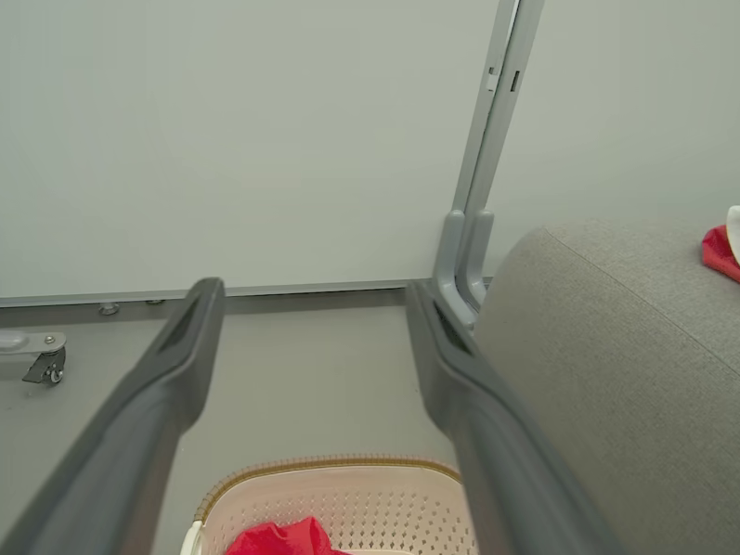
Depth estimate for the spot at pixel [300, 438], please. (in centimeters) 69 cm.
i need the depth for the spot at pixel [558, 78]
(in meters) 0.86 m.
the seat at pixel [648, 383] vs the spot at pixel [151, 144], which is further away The spot at pixel [151, 144].
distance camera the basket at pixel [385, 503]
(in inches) 21 in.
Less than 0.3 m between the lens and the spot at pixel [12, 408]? No.
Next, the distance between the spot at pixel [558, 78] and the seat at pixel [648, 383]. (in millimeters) 599 mm.
